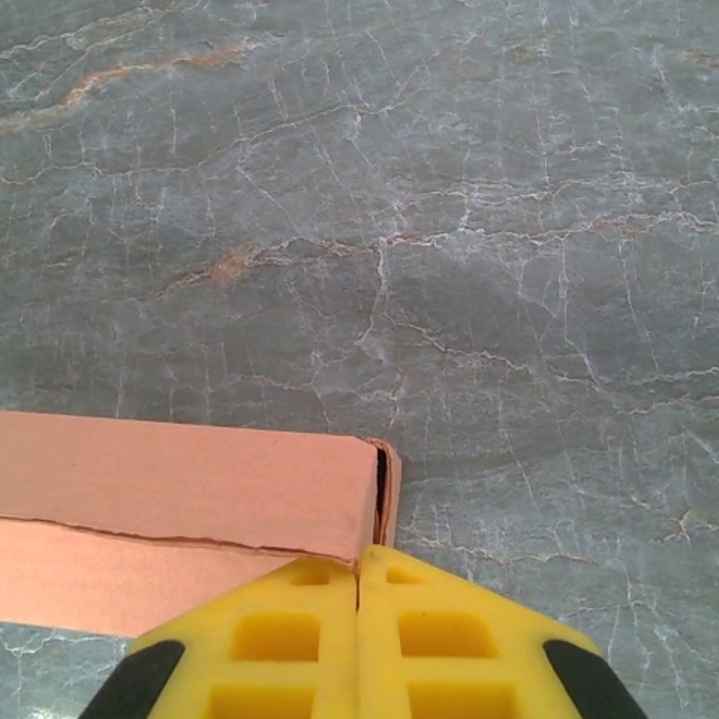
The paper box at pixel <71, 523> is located 0.051 m from the end effector's fingertips.
